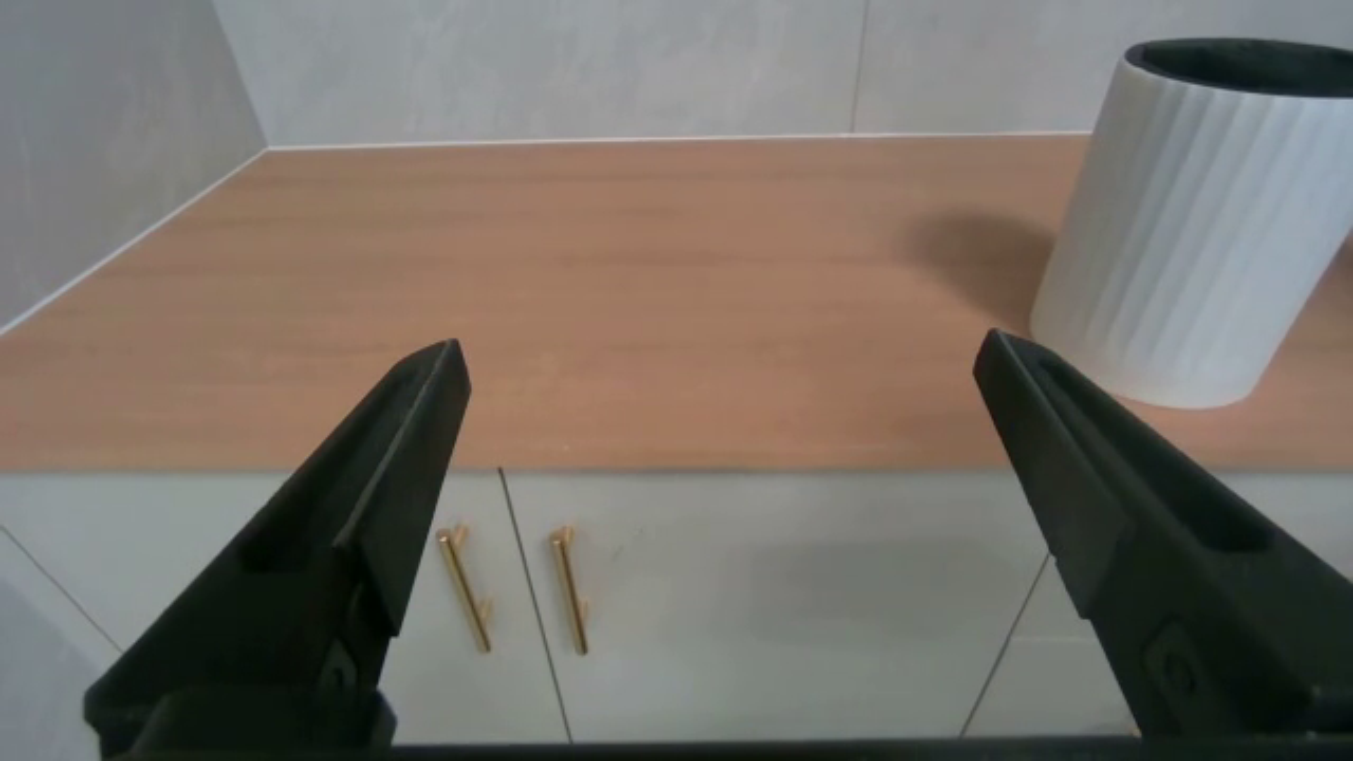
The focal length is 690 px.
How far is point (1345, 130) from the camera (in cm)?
33.7
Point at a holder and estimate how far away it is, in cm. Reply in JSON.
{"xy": [1216, 212], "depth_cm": 37.5}
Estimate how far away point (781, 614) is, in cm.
56.8
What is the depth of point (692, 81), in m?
0.855
